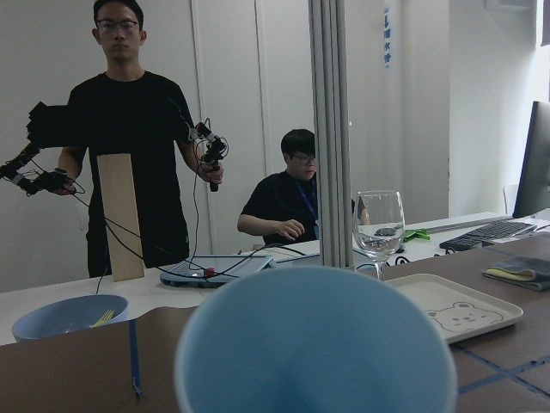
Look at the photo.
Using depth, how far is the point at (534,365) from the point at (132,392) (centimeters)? 43.4 centimeters
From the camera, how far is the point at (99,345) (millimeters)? 518 millimeters
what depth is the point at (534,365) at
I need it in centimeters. 43.7 centimeters
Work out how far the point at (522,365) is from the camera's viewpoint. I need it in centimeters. 43.9 centimeters
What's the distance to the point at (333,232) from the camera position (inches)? 27.7 inches
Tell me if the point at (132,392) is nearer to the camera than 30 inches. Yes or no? yes
